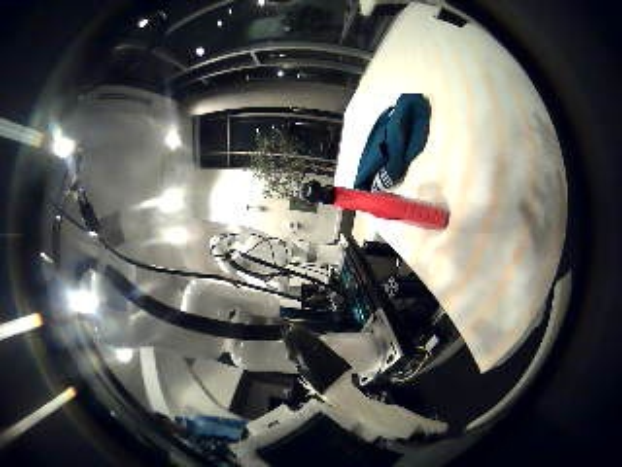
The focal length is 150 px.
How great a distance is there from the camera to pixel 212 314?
253 mm

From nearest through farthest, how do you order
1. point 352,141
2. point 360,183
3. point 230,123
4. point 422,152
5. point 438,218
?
1. point 438,218
2. point 422,152
3. point 360,183
4. point 352,141
5. point 230,123

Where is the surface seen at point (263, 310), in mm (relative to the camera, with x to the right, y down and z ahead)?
(-109, 187, 313)

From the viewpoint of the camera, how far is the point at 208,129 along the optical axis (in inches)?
114.40

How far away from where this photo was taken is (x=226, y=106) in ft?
7.003

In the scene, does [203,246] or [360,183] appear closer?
[360,183]

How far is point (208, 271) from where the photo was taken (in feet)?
12.443

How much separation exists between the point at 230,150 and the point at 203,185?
45.21 inches

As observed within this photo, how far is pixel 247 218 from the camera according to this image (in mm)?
3609

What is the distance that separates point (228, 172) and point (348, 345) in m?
4.040

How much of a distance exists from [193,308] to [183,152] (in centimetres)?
414.9

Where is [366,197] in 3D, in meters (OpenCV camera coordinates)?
(0.085, -0.050, 0.215)

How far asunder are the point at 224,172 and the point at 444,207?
4119 millimetres

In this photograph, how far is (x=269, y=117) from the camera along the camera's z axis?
3.046 metres

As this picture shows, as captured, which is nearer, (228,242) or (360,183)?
(360,183)

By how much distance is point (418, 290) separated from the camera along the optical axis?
1.120 feet

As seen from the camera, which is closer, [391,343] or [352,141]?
[391,343]

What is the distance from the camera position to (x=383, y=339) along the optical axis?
0.850ft

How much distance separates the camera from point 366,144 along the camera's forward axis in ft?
1.507

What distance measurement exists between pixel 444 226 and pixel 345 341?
31.0 centimetres

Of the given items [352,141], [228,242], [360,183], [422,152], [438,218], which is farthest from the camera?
[352,141]

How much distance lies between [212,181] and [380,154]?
4.103m

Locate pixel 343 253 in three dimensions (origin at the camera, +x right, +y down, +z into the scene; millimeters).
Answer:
(155, 112, 692)
